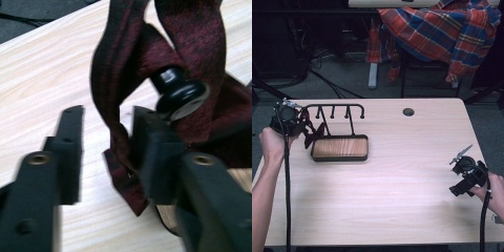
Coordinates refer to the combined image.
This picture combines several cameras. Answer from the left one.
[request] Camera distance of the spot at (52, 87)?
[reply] 29.0 centimetres
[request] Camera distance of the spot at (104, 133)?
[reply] 25.9 centimetres
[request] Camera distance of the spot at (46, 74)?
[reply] 30.0 centimetres
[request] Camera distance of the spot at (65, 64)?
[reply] 30.3 centimetres
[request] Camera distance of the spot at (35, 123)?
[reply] 27.1 centimetres
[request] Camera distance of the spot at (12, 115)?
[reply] 27.8 centimetres
